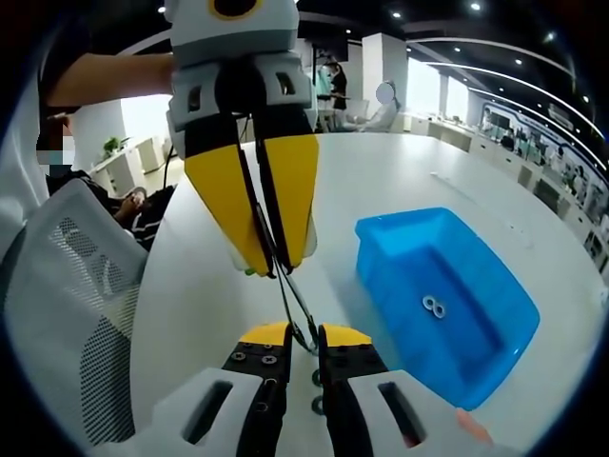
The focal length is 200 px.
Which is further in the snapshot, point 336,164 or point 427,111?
point 427,111

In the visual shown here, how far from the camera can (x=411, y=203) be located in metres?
0.294

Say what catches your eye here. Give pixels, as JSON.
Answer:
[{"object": "mesh chair", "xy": [67, 315]}, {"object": "blue container", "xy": [495, 333]}]

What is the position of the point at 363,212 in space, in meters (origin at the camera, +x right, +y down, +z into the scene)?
(0.078, -0.028, 0.273)

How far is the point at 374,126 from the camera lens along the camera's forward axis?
1.785 metres

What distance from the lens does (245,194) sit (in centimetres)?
6.5

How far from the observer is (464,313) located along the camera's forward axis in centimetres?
13.5

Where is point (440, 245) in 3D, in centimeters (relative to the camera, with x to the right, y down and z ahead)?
(15.3, 1.4, 19.5)

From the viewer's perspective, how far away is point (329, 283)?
0.181 m

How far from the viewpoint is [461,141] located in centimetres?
210.7

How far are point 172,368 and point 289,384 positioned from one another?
0.313 ft

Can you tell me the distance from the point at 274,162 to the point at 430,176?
0.453m

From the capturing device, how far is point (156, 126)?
2.766 m

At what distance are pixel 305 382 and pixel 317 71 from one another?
2.093 metres

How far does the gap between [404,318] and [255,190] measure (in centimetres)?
29.7

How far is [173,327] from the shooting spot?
136mm

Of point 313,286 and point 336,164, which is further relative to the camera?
point 336,164

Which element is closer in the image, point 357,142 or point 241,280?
point 241,280
